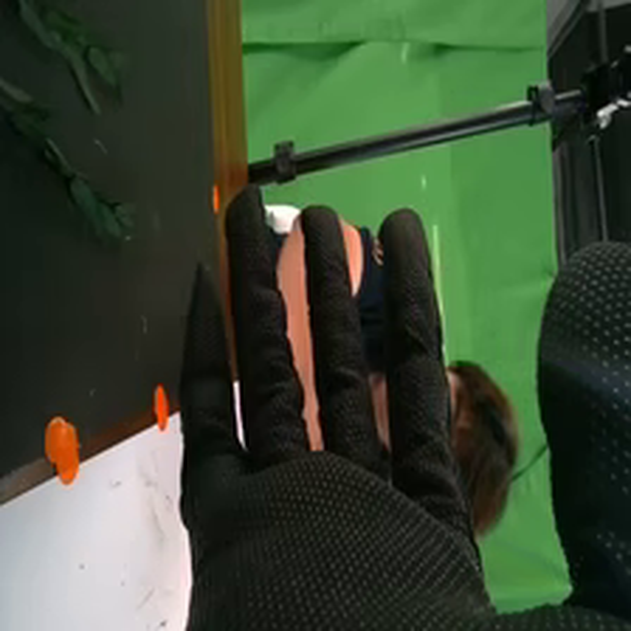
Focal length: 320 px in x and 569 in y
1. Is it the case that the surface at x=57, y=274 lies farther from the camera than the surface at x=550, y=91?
no
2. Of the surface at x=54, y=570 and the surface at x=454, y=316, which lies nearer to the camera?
Closer: the surface at x=54, y=570
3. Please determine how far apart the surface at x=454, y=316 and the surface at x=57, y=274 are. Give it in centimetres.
About 145.1 cm.
